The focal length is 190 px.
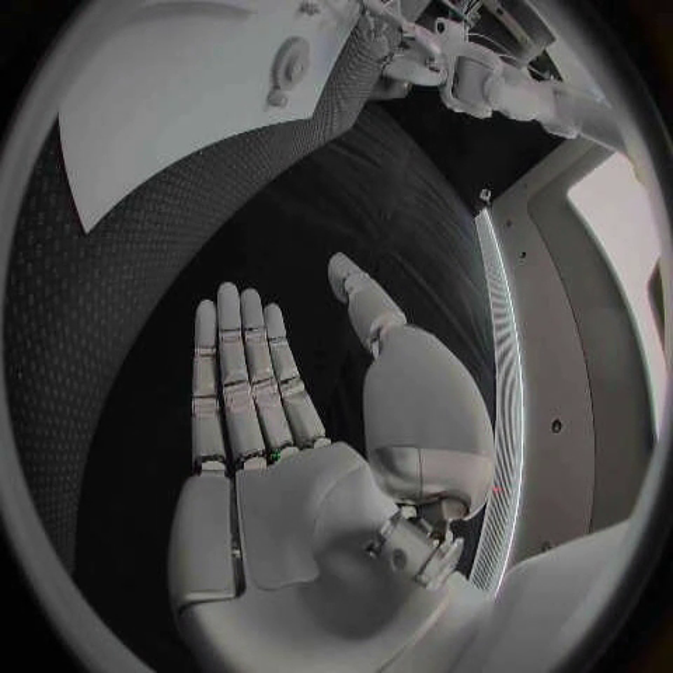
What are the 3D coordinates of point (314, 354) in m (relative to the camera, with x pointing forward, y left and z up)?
(0.598, 0.052, -0.044)

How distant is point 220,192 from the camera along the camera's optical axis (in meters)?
0.207

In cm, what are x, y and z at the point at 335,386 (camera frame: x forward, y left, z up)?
(59.5, -1.4, -12.7)

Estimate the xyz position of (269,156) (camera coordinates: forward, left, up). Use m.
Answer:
(0.264, 0.107, 0.253)

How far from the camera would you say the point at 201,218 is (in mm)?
198

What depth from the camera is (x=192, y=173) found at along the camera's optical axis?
0.140 metres

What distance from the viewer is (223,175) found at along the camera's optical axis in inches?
7.49

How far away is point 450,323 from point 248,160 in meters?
1.193

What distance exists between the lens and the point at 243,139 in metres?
0.178

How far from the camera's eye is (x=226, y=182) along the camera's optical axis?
20.6 centimetres

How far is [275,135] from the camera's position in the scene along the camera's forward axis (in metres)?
0.234

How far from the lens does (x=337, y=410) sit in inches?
22.52

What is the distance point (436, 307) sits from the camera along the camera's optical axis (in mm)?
1001
